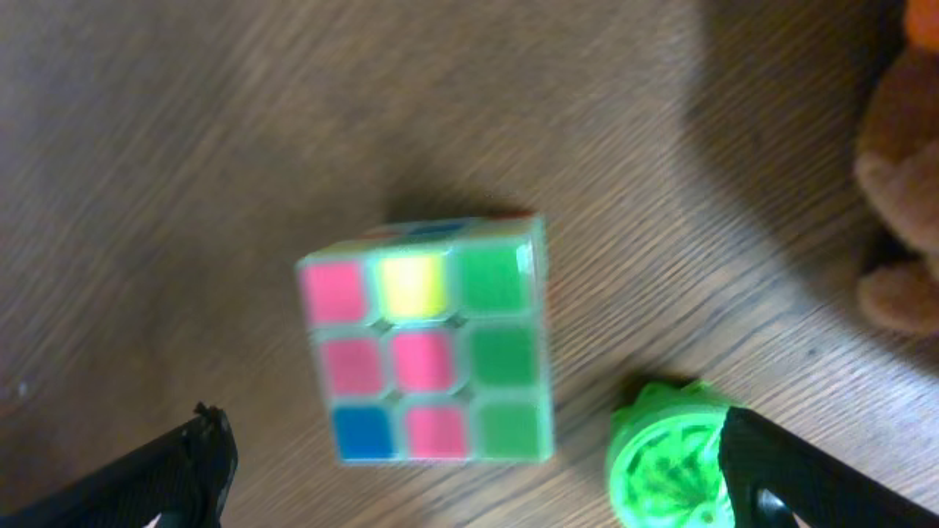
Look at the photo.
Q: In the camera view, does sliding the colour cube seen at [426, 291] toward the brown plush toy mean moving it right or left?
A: right
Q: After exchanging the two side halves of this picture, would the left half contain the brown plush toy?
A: yes
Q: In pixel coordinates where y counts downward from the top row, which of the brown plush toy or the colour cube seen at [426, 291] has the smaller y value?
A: the brown plush toy
